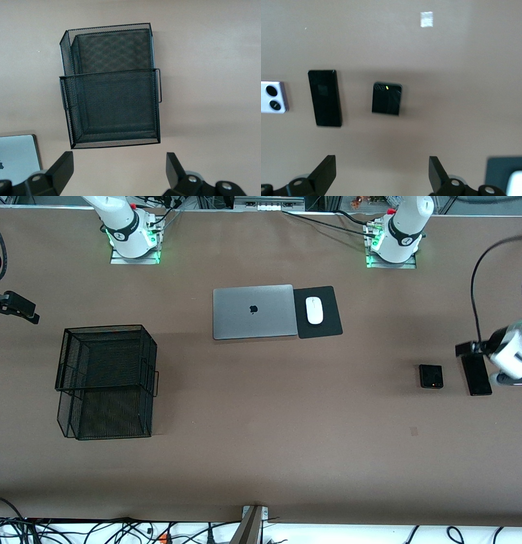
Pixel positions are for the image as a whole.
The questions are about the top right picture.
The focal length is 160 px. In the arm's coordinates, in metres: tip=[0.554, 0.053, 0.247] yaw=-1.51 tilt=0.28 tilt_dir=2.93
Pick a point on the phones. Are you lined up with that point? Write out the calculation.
Phones: at (386, 99)
Spot straight below the gripper: (395, 91)
Error right in the picture ~ -0.022 m
Error up in the picture ~ -0.020 m
Picture right, in the arm's axes = (cos(yaw), sin(yaw)) = (cos(-1.51), sin(-1.51)) = (0.061, -0.998)
Picture up, in the arm's axes = (-sin(yaw), cos(yaw)) = (0.998, 0.061)
Move = error right * picture right + error up * picture up = -0.022 * (0.061, -0.998) + (-0.020) * (0.998, 0.061) = (-0.021, 0.021) m
Target = tip + move = (0.554, 0.053) + (-0.021, 0.021) = (0.533, 0.074) m
Distance to move = sqrt((-0.021)**2 + 0.021**2) = 0.030 m
Lined up (within 0.02 m)? 0.030 >= 0.02, so no
